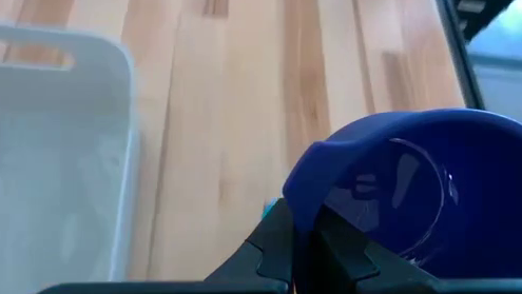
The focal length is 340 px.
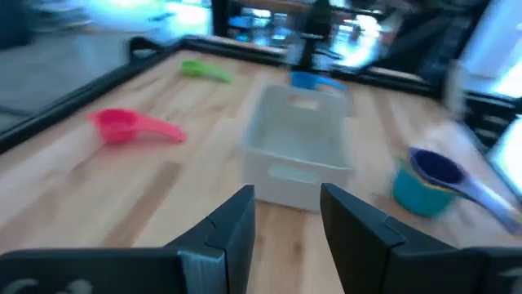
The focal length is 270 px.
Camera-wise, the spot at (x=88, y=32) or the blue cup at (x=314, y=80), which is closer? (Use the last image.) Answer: The blue cup at (x=314, y=80).
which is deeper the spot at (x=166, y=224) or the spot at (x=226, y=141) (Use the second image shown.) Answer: The spot at (x=226, y=141).
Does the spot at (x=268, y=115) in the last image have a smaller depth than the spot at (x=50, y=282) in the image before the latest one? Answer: No.
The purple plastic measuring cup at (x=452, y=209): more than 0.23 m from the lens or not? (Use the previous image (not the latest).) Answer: No.
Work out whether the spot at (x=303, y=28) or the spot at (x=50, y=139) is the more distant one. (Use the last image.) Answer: The spot at (x=303, y=28).
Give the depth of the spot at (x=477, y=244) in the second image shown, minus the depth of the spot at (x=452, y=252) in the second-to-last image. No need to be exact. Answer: 0.21 m.
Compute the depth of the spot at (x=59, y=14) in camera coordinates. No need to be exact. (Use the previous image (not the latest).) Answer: Roughly 0.29 m.
